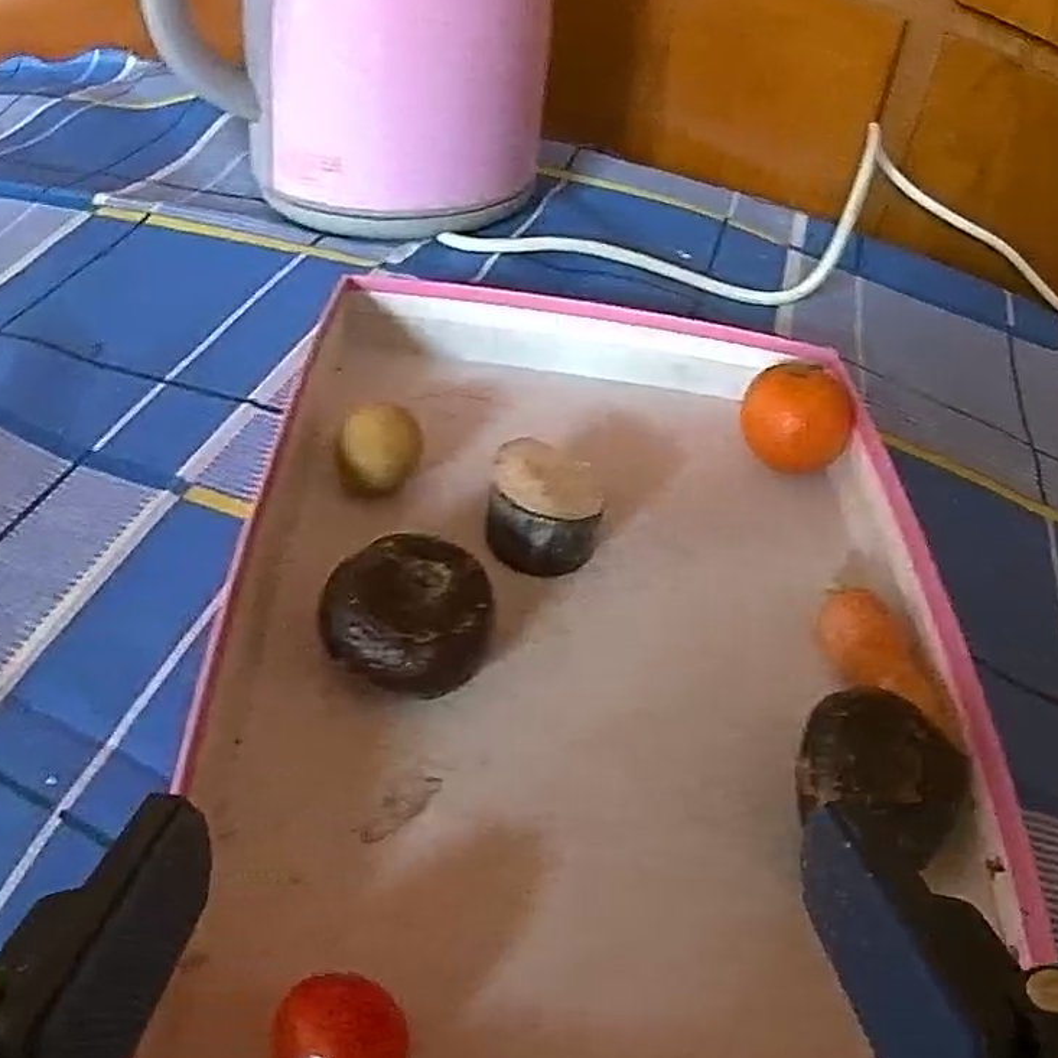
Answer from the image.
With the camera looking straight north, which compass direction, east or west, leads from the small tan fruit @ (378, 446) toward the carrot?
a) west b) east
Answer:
b) east
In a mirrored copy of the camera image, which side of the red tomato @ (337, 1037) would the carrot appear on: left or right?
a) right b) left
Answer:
b) left
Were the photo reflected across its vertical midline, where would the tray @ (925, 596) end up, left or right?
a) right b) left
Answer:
b) left
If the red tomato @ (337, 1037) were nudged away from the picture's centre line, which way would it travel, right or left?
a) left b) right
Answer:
a) left
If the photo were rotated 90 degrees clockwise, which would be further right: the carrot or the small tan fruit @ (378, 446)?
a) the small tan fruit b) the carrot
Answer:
a) the small tan fruit
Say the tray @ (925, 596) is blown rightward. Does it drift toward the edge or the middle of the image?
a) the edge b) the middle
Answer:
a) the edge
